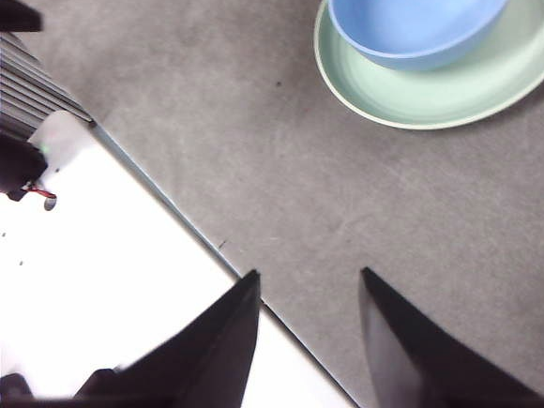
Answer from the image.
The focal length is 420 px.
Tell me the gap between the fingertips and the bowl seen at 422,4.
30.9 cm
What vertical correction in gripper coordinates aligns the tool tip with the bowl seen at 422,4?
8.2 cm up
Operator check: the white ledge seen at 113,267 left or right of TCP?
Left
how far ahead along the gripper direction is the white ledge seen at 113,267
23.4 cm
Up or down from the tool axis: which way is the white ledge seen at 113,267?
Down
